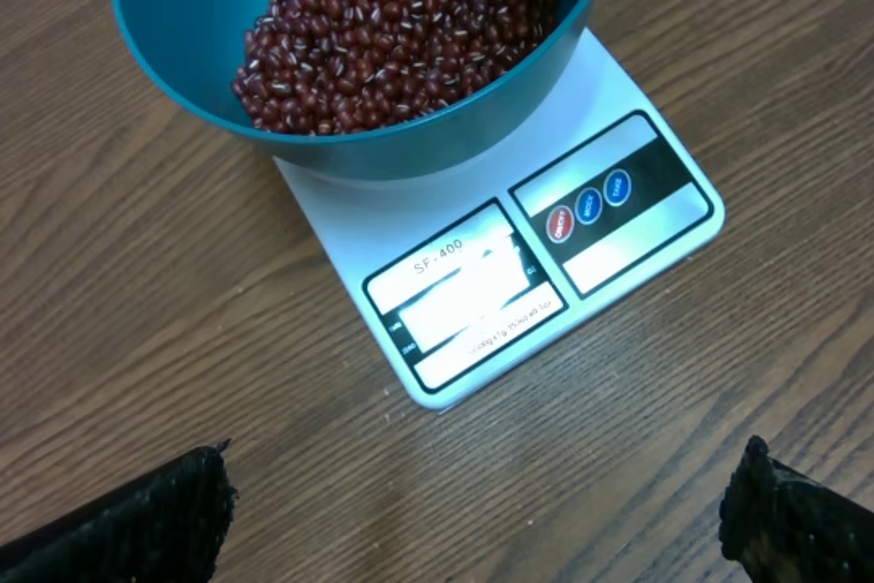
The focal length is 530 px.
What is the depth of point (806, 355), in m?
0.211
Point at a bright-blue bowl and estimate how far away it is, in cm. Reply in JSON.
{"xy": [182, 33], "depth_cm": 18.9}
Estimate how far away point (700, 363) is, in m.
0.215
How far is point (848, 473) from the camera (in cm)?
19.9
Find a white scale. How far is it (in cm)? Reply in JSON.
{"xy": [491, 250], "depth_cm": 21.7}
